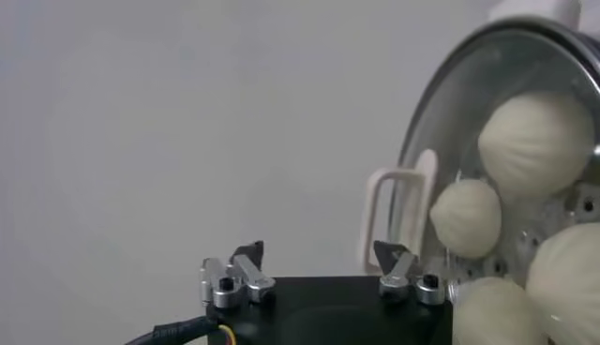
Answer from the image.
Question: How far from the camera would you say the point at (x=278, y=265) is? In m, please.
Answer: Around 0.573 m.

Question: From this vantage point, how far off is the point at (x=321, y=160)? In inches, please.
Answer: The point at (x=321, y=160) sits about 21.4 in away.

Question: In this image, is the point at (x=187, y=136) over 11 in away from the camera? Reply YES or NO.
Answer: YES

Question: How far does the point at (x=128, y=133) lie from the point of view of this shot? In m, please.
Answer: It's about 0.544 m away.

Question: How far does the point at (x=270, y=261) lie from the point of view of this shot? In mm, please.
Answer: Its depth is about 572 mm.

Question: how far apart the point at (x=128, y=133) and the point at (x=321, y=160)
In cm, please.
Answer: It's about 34.5 cm.

